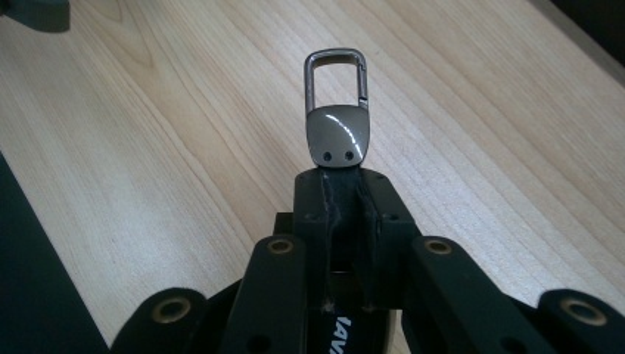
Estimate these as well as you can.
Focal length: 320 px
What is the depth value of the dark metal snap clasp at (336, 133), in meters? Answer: Its depth is about 0.085 meters.
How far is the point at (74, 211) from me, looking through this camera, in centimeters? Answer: About 17.3 centimeters.
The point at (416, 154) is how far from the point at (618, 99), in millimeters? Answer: Close to 106 millimeters.
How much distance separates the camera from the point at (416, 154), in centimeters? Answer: 16.5 centimeters from the camera.
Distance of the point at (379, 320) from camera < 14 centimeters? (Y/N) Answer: Y
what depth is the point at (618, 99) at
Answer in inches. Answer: The camera is 6.4 inches from the point at (618, 99).
